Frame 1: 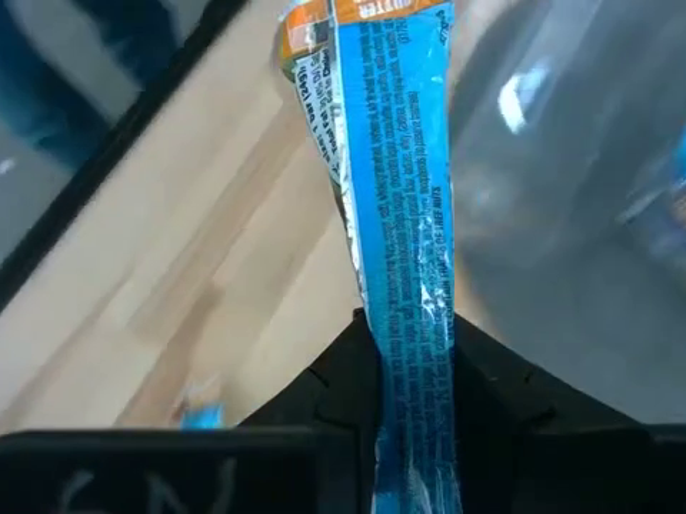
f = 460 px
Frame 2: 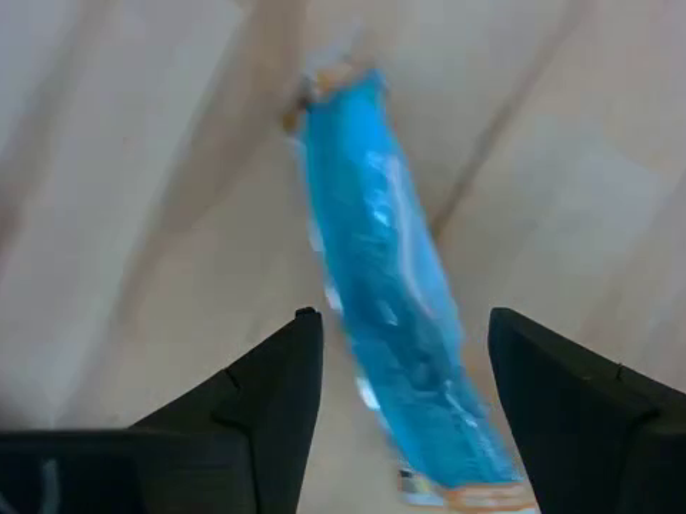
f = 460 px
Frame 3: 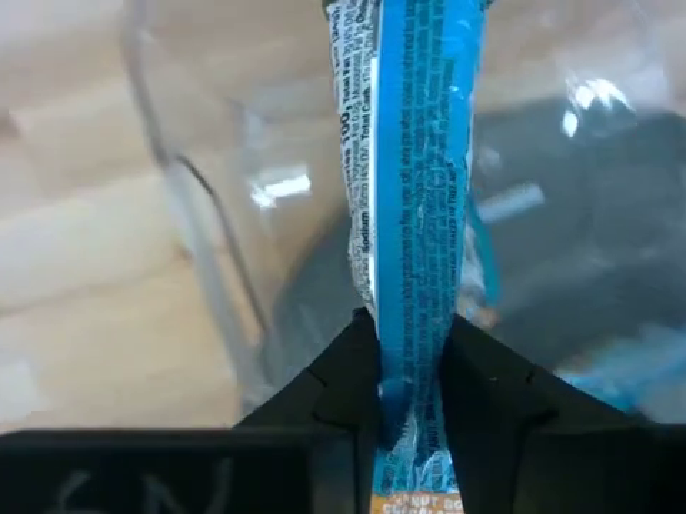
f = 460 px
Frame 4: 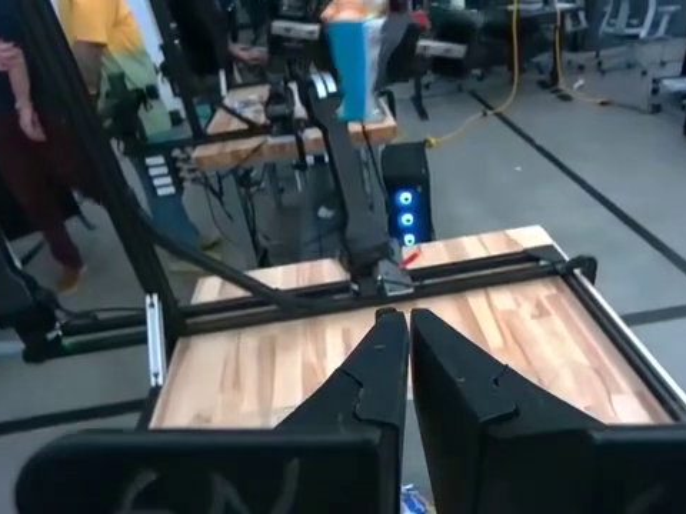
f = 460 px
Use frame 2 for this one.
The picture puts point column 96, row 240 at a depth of 16 cm.
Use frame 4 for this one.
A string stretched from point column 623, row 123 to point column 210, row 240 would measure 334 cm.
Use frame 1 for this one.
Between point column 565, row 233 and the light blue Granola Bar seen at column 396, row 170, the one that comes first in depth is the light blue Granola Bar seen at column 396, row 170.
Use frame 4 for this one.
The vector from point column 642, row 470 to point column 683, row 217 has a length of 302 cm.
